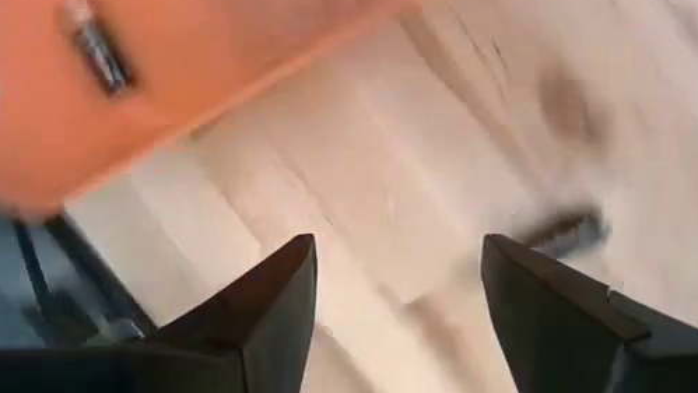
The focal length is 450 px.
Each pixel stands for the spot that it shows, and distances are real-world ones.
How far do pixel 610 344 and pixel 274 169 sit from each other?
0.177 metres

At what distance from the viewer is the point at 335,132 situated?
0.205 m

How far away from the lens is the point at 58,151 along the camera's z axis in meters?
0.208

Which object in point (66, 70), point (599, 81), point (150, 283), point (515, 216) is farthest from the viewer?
point (150, 283)

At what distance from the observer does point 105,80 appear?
22.4cm

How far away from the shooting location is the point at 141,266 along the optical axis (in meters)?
0.263

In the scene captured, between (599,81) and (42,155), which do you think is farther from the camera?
(42,155)

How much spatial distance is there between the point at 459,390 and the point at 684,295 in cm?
11.0

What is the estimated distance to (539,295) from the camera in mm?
79

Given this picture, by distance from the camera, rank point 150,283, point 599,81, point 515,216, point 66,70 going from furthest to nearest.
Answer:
point 150,283 → point 66,70 → point 515,216 → point 599,81

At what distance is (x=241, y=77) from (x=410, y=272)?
12.0cm

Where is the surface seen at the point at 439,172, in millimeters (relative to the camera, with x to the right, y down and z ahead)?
(40, -11, 197)

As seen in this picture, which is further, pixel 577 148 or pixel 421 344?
pixel 421 344

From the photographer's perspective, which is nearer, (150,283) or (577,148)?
(577,148)

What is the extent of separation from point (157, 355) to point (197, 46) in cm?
19.9

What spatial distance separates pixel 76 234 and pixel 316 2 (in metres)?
0.196

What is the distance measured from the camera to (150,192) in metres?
0.245

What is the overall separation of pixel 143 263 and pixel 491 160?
7.80 inches

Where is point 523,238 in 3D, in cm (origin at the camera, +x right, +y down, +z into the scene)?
(7.6, 1.8, 19.5)

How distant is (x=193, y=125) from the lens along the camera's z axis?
0.225 meters

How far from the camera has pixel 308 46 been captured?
0.644 feet

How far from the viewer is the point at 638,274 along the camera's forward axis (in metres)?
0.187

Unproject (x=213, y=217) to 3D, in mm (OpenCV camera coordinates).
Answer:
(-70, 11, 238)
